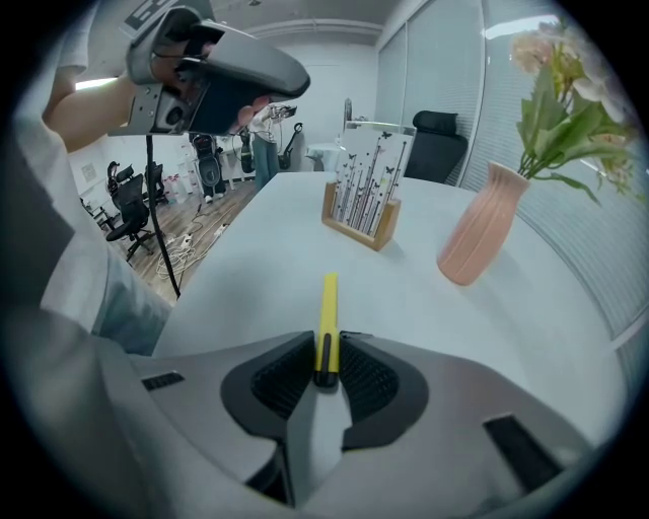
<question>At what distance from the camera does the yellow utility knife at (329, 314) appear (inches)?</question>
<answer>4.7 inches</answer>
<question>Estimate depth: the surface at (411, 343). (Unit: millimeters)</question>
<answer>106 millimeters</answer>
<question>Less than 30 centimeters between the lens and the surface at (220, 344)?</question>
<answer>yes</answer>
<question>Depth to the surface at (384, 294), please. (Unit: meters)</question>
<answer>0.142 meters</answer>
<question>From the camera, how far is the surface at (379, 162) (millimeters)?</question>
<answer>157 millimeters</answer>
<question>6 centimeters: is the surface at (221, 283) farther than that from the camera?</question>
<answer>yes</answer>
